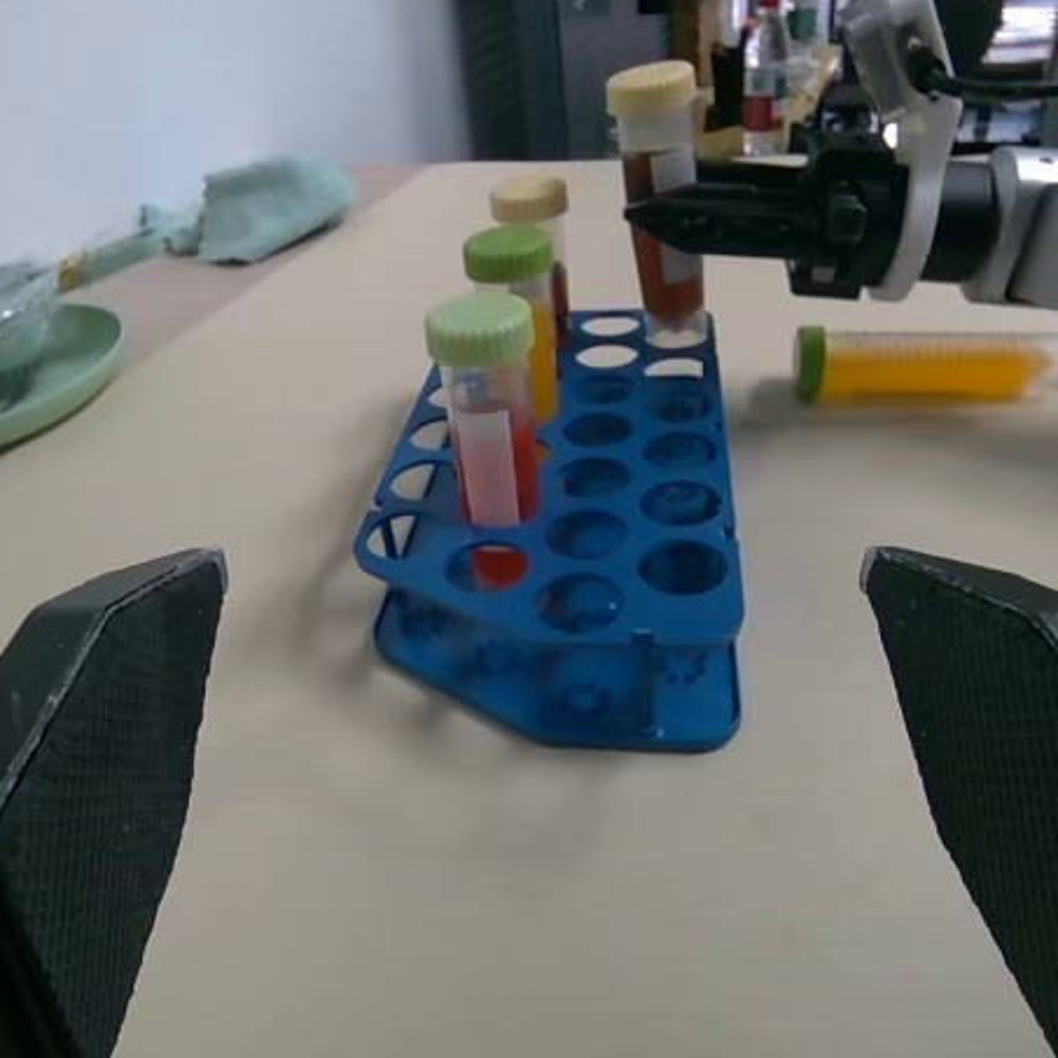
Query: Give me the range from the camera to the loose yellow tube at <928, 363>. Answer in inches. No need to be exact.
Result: 17 in
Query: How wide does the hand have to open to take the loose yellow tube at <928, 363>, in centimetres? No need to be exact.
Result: 3 cm
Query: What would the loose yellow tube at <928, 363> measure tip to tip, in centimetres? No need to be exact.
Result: 11 cm
